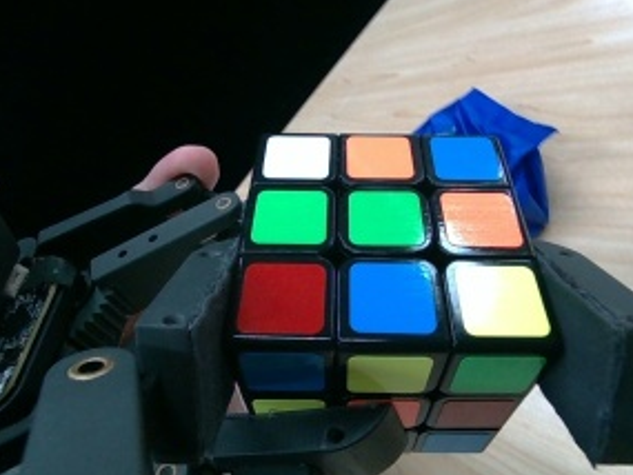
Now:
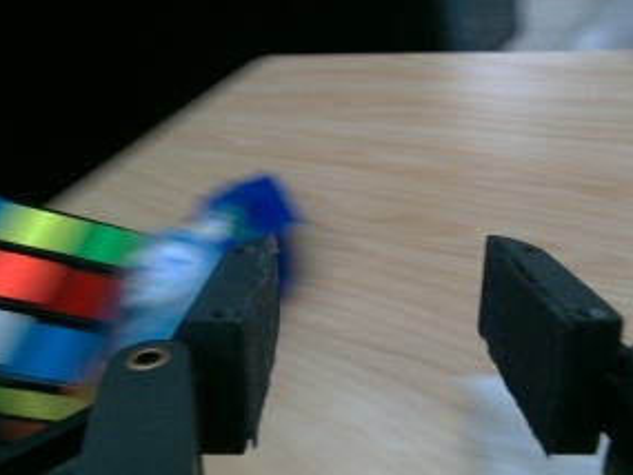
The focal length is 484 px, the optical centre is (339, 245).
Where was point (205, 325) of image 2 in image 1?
on the gripper
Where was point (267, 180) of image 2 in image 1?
[481, 95]
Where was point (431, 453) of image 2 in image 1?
out of view
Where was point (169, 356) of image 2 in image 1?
on the gripper
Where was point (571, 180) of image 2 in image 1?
out of view
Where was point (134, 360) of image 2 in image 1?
on the gripper
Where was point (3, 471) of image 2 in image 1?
on the gripper
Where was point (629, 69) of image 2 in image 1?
out of view
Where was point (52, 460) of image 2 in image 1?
on the gripper
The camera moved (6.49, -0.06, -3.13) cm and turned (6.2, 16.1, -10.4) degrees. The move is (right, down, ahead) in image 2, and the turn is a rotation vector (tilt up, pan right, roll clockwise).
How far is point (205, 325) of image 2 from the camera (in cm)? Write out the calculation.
In image 1: it moves with the camera, so can't triangulate
Estimated depth: about 6.9 cm
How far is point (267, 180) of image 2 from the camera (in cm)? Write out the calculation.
In image 1: (481, 95)
Lens distortion: small
With the camera's turn undone = (481, 95) rotated by (-6.2, -16.1, 10.4) degrees = (358, 170)
Disparity in x = 358 - 267 = 91 px
Pixels from centre = 358 - 339 = 19 px
Depth = (focal length * move right - pixels from centre * move ahead) / disparity = (484 * 6.49 - 19 * (-3.13)) / 91 = (3141.16 - (-59.47)) / 91 = 3200.63 / 91 = 35.2 cm
